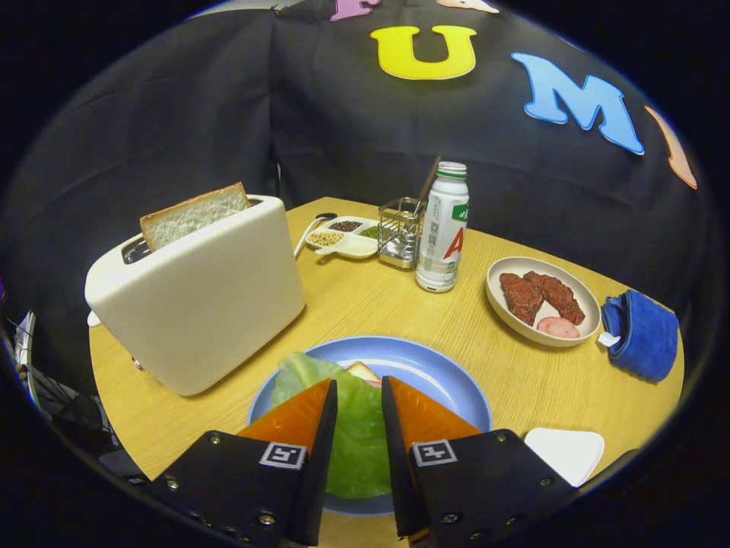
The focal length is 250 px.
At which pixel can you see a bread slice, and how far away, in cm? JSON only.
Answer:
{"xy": [195, 214], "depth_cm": 18.7}

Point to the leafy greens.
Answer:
(353, 433)

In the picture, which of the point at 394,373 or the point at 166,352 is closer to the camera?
the point at 166,352

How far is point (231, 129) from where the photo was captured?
64.8 cm

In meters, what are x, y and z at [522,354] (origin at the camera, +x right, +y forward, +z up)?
(0.198, 0.250, -0.112)

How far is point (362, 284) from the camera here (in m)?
0.389

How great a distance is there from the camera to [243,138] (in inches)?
27.76

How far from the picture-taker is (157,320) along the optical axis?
0.475 ft

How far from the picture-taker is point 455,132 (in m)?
0.490

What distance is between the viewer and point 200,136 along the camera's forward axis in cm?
57.6

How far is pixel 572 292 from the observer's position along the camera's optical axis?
0.310 metres

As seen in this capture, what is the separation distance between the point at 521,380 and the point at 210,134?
41.76 inches

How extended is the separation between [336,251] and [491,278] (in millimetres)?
286

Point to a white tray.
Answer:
(566, 450)

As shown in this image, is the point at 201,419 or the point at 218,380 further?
the point at 218,380

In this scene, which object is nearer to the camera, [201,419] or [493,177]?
[201,419]

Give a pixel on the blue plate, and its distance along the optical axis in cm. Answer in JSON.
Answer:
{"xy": [445, 373], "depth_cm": 21.6}

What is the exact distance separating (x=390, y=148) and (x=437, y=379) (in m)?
0.639

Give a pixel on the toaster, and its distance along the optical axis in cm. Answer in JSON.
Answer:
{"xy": [200, 305], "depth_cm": 18.0}

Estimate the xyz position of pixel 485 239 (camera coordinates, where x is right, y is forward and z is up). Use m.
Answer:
(0.284, 0.536, 0.096)

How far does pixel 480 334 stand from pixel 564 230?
45.1 centimetres

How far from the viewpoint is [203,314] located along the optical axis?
18.5 centimetres
